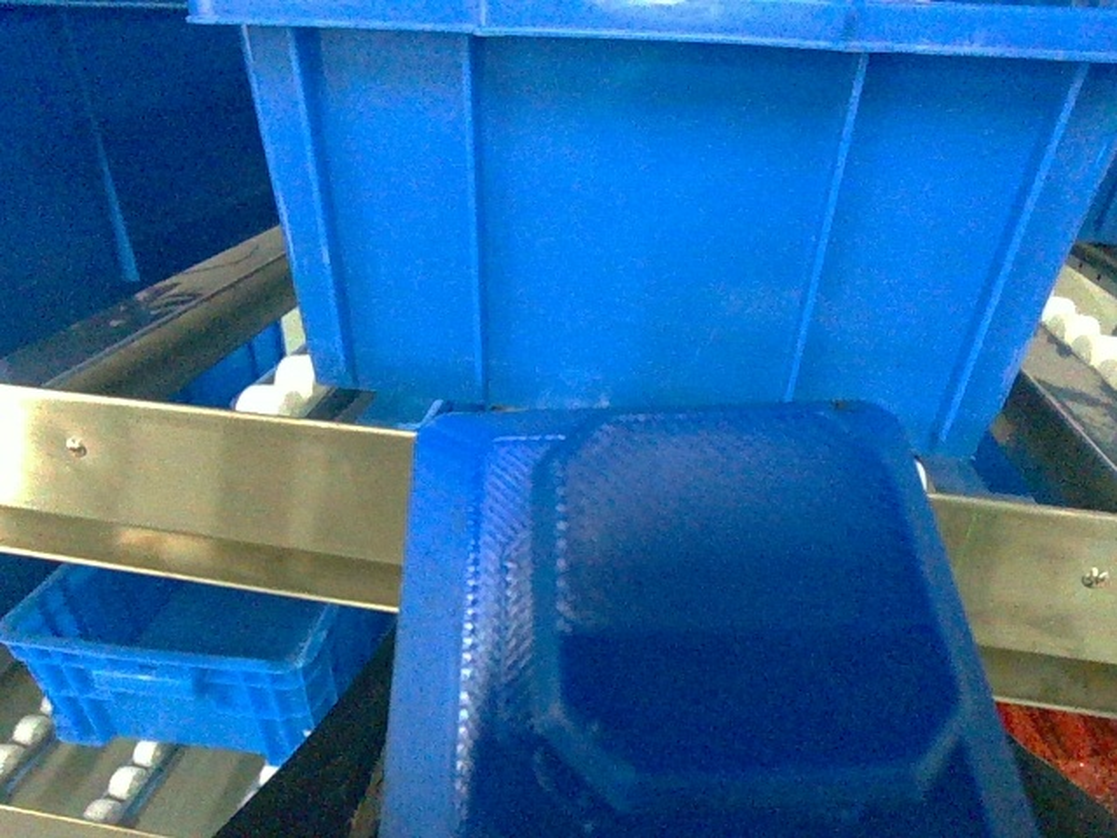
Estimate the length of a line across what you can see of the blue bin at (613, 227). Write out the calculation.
Physical span ≈ 30.4 cm
Endpoints: (285, 227), (1079, 227)
Span in pixels = 1079 - 285 = 794 px
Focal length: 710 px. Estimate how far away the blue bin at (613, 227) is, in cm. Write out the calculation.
Distance = focal length · physical span / span in pixels = 710 · 30.4 / 794 = 27.2 cm
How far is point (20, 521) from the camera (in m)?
0.317
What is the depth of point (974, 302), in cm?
26.6
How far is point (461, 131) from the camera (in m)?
0.261
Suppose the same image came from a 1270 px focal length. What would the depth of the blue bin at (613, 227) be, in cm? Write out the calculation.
Distance = focal length · physical span / span in pixels = 1270 · 30.4 / 794 = 48.6 cm
